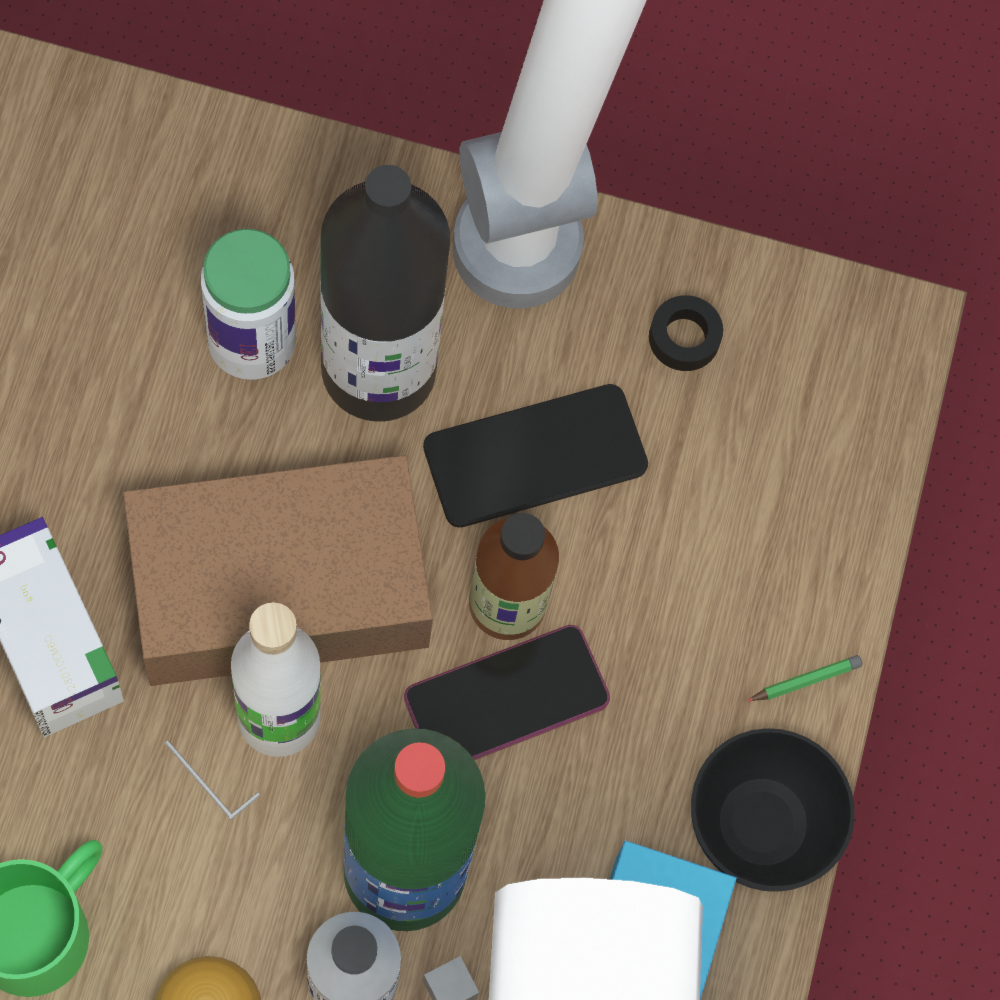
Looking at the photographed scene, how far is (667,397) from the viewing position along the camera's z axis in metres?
1.982

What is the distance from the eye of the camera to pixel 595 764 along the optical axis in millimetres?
1882

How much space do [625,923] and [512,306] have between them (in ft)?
3.012

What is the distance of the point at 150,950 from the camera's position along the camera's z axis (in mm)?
1817

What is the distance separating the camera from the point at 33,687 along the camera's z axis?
5.912 ft

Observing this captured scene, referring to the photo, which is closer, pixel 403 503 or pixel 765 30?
pixel 403 503

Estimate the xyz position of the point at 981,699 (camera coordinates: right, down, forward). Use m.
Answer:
(0.539, 0.223, 2.902)

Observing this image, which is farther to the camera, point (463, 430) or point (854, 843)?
point (854, 843)

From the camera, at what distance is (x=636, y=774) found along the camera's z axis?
1.882 meters

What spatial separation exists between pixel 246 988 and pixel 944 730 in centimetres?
131.5

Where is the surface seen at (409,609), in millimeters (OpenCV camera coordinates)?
(-64, 78, 1835)

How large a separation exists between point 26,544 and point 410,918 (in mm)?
379

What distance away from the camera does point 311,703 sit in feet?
5.834

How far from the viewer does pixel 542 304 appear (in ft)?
6.566

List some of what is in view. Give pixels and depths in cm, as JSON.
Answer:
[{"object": "block", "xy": [451, 982], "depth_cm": 179.5}, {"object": "jar", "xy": [249, 304], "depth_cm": 183.7}]

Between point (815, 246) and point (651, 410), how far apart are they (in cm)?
115.3

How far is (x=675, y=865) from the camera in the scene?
180.1cm

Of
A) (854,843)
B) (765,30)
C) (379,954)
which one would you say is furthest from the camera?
(765,30)
